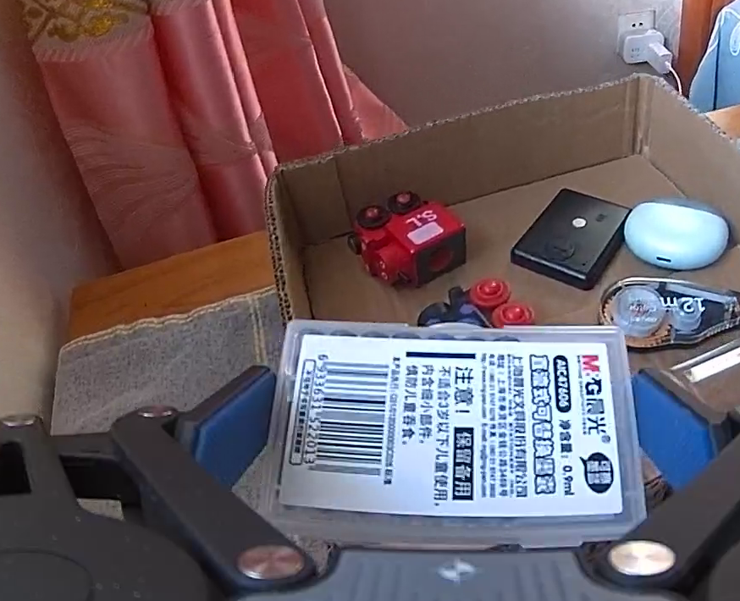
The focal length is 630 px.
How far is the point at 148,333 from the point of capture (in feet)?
1.210

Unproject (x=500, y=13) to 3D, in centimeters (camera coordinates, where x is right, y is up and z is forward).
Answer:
(22.1, 50.1, 100.5)

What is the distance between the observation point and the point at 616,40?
1.085m

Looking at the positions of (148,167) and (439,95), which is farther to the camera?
(439,95)

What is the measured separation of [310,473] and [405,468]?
0.80 inches

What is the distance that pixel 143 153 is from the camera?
451 mm

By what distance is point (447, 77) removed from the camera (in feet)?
3.503

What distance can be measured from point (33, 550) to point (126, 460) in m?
0.026

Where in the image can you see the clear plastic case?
(455, 433)

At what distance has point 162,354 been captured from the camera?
358 mm

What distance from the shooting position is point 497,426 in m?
0.132

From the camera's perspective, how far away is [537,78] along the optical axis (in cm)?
110.9

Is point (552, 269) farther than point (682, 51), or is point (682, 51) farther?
point (682, 51)

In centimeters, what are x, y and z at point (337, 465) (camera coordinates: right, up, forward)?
(-0.7, -3.5, 13.1)

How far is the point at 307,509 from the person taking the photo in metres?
0.128

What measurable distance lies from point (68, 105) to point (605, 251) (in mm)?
394

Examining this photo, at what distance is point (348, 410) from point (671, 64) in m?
1.183

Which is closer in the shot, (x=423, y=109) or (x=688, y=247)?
(x=688, y=247)
